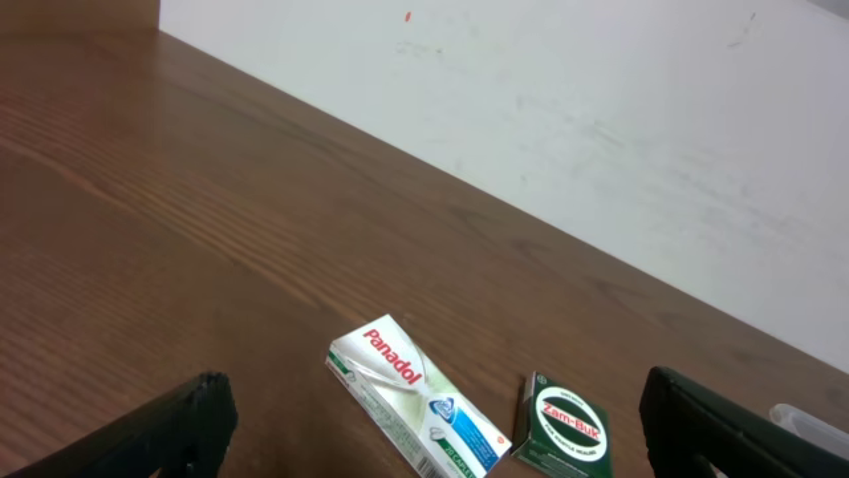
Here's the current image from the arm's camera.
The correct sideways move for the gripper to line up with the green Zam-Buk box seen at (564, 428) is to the right.
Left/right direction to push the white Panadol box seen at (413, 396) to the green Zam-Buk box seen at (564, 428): right.
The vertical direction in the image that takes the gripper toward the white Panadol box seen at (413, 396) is down.
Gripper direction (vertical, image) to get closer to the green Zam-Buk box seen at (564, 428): down.
